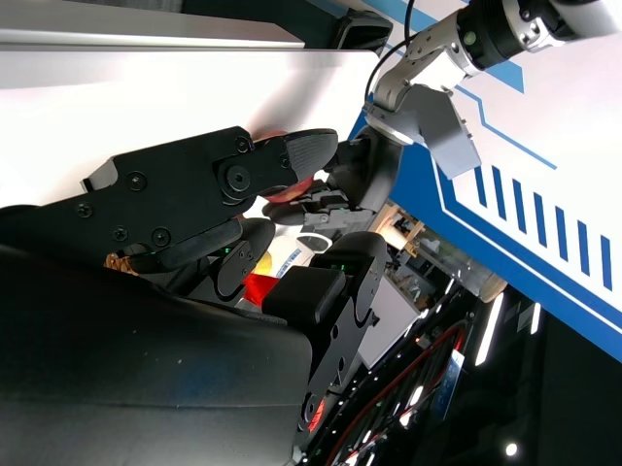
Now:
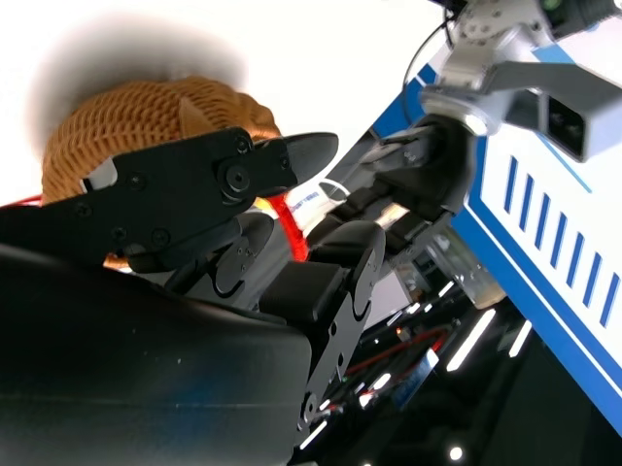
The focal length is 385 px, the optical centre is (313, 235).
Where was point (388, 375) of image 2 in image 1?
[420, 387]
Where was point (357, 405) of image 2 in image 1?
[399, 427]
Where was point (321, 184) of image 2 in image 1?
[304, 238]
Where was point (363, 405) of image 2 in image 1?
[405, 424]
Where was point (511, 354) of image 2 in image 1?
[532, 331]
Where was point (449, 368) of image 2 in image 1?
[477, 362]
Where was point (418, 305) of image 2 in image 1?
[427, 310]
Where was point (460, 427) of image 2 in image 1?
[506, 421]
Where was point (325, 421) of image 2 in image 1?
[372, 454]
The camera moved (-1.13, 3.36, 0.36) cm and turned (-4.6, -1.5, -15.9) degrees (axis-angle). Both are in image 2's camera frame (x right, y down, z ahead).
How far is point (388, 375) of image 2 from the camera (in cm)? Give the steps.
In image 1: (420, 387)
Lens distortion: small
Corrected for the turn = (420, 387) rotated by (4.6, 1.5, 15.9) degrees = (387, 377)
Disparity in y = 377 - 375 = 2 px, too small to triangulate
Depth ≈ 425.8 cm
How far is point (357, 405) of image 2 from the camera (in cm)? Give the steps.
In image 1: (399, 427)
Lens distortion: small
Corrected for the turn = (399, 427) rotated by (4.6, 1.5, 15.9) degrees = (356, 408)
Disparity in y = 408 - 405 = 3 px, too small to triangulate
Depth ≈ 405.7 cm
